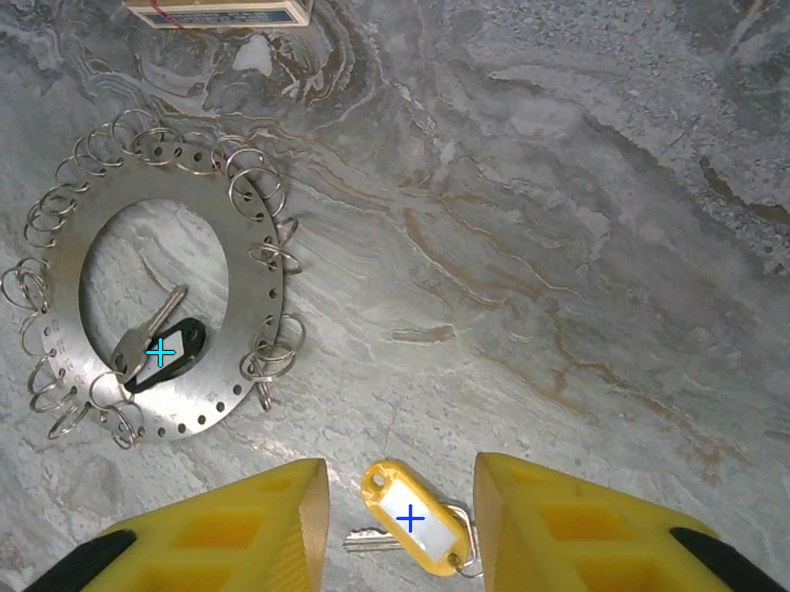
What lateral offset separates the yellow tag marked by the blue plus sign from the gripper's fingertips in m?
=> Right 0.004m.
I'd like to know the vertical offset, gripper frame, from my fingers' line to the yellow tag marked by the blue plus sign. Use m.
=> Down 0.081m.
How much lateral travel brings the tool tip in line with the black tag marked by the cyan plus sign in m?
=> Left 0.109m.
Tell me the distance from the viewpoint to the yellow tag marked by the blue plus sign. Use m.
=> Roughly 0.180m.
